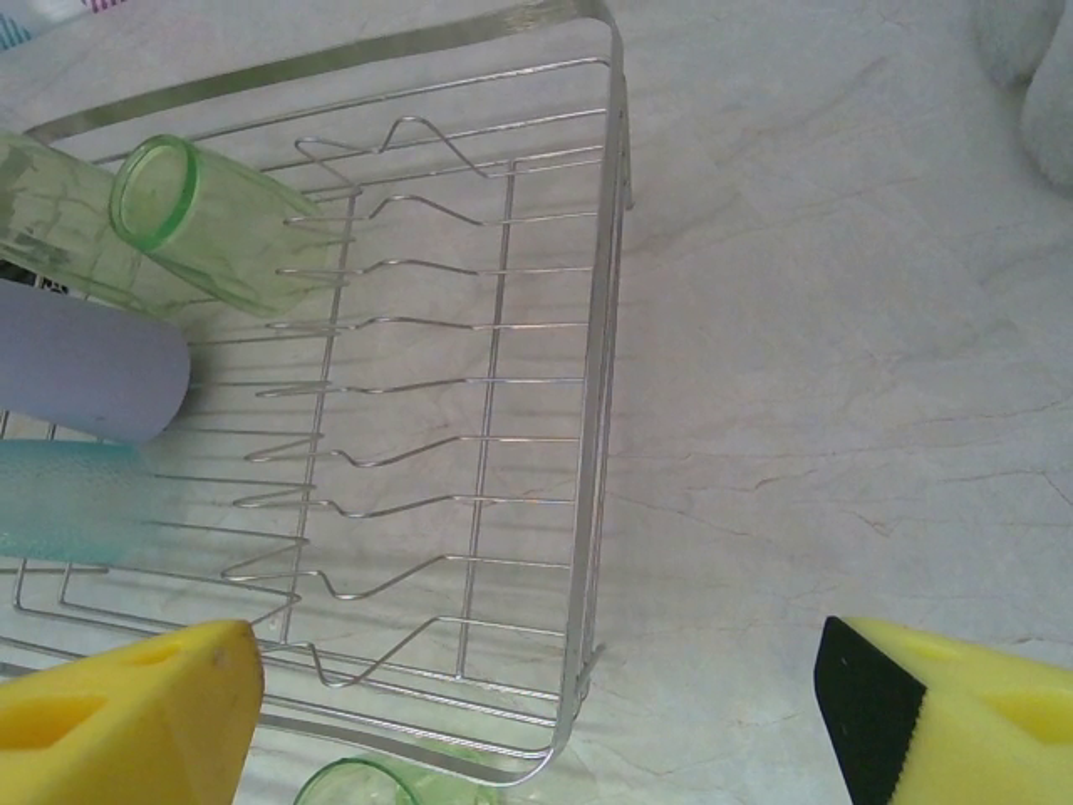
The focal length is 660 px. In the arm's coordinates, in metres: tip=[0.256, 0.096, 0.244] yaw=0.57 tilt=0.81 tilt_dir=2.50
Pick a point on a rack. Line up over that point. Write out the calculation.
Rack: at (381, 460)
Where the gripper would land: (714, 611)
Gap right in the image ≈ -0.184 m
Gap up in the image ≈ 0.085 m
Image right, in the arm's axes = (cos(yaw), sin(yaw)) = (cos(0.57), sin(0.57)) = (0.842, 0.540)
Image up, in the arm's axes = (-sin(yaw), cos(yaw)) = (-0.540, 0.842)
Move = gap right × image right + gap up × image up = -0.184 × (0.842, 0.540) + 0.085 × (-0.540, 0.842) = (-0.201, -0.028) m
Goal = tip + move = (0.256, 0.096) + (-0.201, -0.028) = (0.055, 0.068) m
Length of the move = √((-0.201)² + (-0.028)²) = 0.203 m
Lined up before moving (within 0.02 m)? 0.203 ≥ 0.02, so no
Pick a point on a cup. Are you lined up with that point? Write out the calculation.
Cup: at (188, 205)
Where the gripper would land: (714, 611)
Gap right in the image ≈ -0.229 m
Gap up in the image ≈ 0.198 m
Image right, in the arm's axes = (cos(yaw), sin(yaw)) = (cos(0.57), sin(0.57)) = (0.842, 0.540)
Image up, in the arm's axes = (-sin(yaw), cos(yaw)) = (-0.540, 0.842)
Move = gap right × image right + gap up × image up = -0.229 × (0.842, 0.540) + 0.198 × (-0.540, 0.842) = (-0.300, 0.043) m
Goal = tip + move = (0.256, 0.096) + (-0.300, 0.043) = (-0.044, 0.139) m
Length of the move = √((-0.300)² + 0.043²) = 0.303 m
Lined up (within 0.02 m)? 0.303 ≥ 0.02, so no
